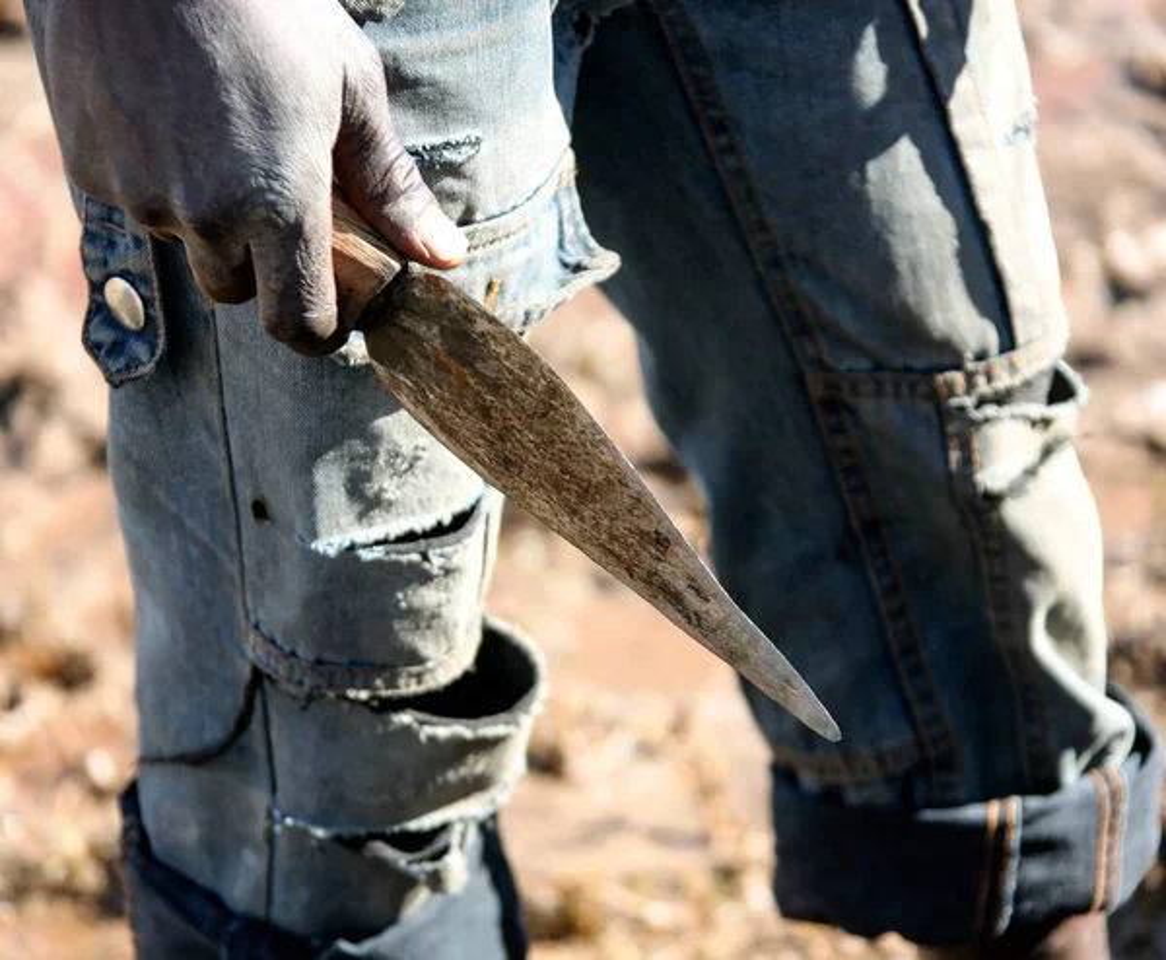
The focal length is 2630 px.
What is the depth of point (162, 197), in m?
0.905
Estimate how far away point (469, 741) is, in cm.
107.8
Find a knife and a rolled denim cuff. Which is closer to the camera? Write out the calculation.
Knife: at (539, 447), depth ~ 94.7 cm
Rolled denim cuff: at (972, 854), depth ~ 117.1 cm
Compare the depths: 94.7 < 117.1
Answer: knife
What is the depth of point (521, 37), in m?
0.972
